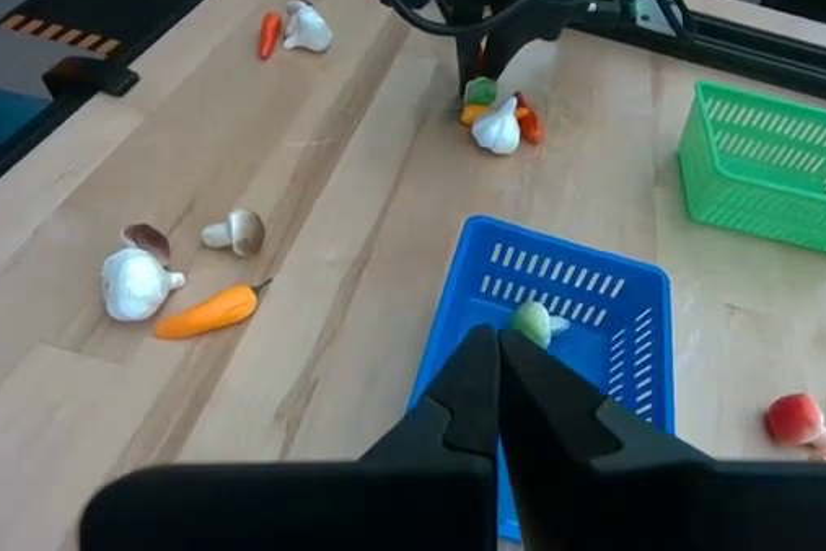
How far ahead of the fingertips is the blue basket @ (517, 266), measured along the gripper's pointing direction?
(A) 8.1 cm
(B) 18.4 cm
(C) 27.6 cm
(D) 12.2 cm
Answer: (B)
How far are the tips of the gripper jaws from the garlic bulb @ (496, 127)?
(A) 54.1 cm
(B) 17.3 cm
(C) 30.6 cm
(D) 9.8 cm
Answer: (C)
Do I correct left or right to get aligned with the orange carrot @ (232, 305)?
(A) right
(B) left
Answer: (B)
Is the blue basket within 4 cm of the gripper's line of approach?
(A) Yes
(B) No
Answer: (B)
By how much, and which way, is the mushroom @ (238, 233) off to the side of the gripper?
(A) left by 12.8 cm
(B) right by 12.8 cm
Answer: (A)
